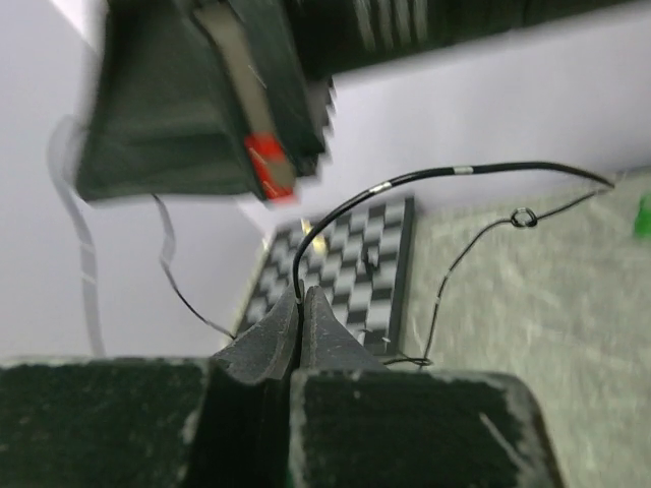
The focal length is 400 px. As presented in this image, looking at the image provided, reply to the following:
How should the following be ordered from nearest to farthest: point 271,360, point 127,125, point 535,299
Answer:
1. point 271,360
2. point 127,125
3. point 535,299

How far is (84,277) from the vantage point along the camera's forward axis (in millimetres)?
571

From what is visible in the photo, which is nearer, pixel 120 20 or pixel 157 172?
pixel 120 20

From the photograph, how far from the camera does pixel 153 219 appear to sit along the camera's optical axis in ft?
2.225

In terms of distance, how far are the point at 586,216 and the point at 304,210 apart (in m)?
0.491

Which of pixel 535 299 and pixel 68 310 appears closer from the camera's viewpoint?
pixel 535 299

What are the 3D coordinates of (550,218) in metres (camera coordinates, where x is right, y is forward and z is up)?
(0.319, 0.556, 0.040)

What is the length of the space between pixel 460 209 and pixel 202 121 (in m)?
0.594

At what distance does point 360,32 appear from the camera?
98 millimetres

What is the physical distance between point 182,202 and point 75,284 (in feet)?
0.780

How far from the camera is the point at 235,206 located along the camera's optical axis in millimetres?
845

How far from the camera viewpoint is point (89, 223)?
1.930ft

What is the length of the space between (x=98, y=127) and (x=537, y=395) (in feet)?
1.530

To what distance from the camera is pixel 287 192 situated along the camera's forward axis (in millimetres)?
115

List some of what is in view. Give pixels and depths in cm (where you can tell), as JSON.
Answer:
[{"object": "chessboard", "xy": [346, 269], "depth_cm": 67.4}, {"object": "black cable", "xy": [459, 170]}, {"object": "desk", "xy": [529, 336], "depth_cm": 46.7}]

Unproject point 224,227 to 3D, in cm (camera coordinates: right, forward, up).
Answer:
(-20.3, 81.0, 3.9)

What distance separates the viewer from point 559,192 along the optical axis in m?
0.578

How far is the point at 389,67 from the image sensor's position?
0.354 ft
